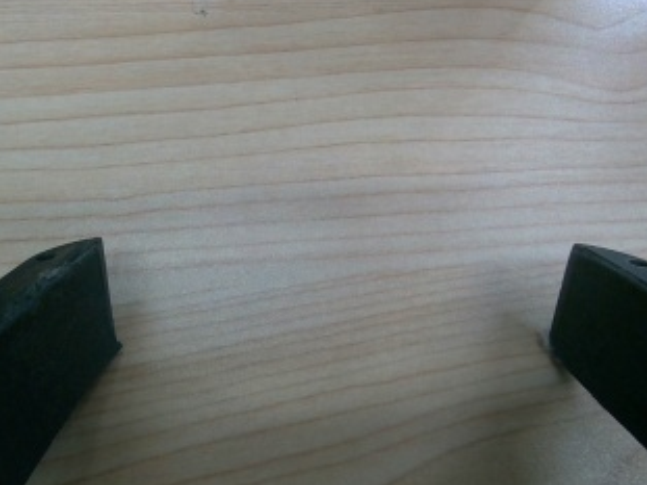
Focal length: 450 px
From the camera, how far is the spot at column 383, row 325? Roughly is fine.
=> Approximately 10 centimeters.
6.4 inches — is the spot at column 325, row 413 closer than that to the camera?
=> Yes.
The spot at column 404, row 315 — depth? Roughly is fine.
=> Approximately 11 centimeters.
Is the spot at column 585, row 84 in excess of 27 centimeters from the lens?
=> No.
